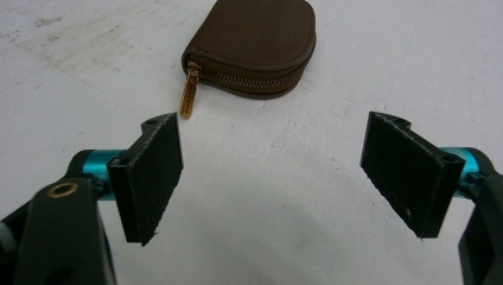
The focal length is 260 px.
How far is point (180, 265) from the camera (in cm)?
11.7
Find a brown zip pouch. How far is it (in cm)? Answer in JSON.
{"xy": [248, 51], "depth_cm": 17.0}
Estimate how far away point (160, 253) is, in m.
0.120
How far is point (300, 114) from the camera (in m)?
0.175
